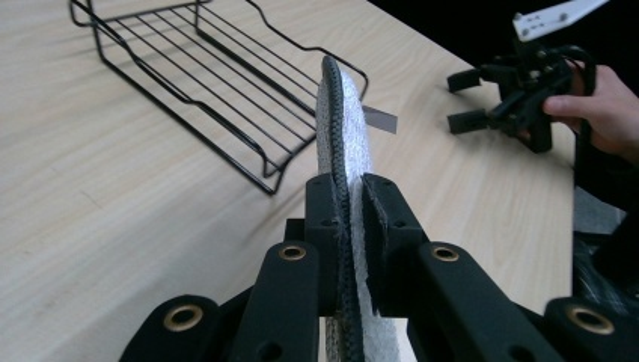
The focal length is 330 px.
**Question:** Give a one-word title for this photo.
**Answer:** Gripping

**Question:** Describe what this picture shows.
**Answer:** A black gripper holds a grey and white fabric item with a dark edge over a light wood-grain surface, with a black wire rack behind it and a person's hand holding another black gripper at the right.

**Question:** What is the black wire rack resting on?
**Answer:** A light wooden table

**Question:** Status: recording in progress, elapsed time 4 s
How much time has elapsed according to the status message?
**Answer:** 4 s

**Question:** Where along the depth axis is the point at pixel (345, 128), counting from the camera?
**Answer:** About 131 millimeters from the camera.

